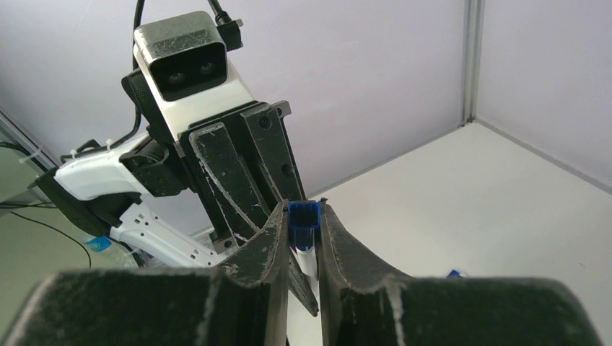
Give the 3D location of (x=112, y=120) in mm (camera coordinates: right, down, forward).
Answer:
(-400, -107, 628)

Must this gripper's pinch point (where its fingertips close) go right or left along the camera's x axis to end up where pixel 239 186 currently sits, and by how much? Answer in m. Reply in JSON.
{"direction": "left", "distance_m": 0.040}

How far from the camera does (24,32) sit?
1.674 ft

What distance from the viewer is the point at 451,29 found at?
2.550 feet

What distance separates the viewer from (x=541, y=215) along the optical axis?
0.627 meters

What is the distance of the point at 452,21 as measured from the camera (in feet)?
2.509

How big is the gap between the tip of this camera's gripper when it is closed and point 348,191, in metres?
0.683

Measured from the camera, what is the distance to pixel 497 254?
0.591m

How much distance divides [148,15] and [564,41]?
2.599ft

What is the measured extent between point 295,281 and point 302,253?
0.80 inches

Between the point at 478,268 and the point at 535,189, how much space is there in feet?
0.820

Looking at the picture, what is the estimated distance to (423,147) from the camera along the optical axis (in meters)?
0.878

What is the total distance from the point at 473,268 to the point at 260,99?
1.850 feet

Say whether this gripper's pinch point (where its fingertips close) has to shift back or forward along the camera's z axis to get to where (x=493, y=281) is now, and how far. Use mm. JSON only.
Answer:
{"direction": "back", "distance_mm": 116}

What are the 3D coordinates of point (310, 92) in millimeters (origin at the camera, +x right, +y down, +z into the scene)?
(5, -193, 746)

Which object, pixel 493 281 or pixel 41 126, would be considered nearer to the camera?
pixel 493 281

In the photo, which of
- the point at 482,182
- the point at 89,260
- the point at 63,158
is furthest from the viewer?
the point at 89,260

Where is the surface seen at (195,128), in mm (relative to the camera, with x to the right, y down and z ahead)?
(-68, -27, 188)

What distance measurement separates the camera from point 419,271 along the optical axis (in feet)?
1.992

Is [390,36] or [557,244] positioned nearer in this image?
[557,244]

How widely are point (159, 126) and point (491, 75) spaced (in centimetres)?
83.6

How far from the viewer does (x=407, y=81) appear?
818 millimetres

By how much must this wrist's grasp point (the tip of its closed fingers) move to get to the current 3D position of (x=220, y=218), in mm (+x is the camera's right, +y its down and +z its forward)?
(-61, 15, 71)

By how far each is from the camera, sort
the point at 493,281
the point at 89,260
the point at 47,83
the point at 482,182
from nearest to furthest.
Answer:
the point at 493,281, the point at 47,83, the point at 482,182, the point at 89,260

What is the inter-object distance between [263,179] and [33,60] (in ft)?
1.959

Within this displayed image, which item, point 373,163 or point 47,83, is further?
point 373,163

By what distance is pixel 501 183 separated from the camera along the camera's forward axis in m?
0.713
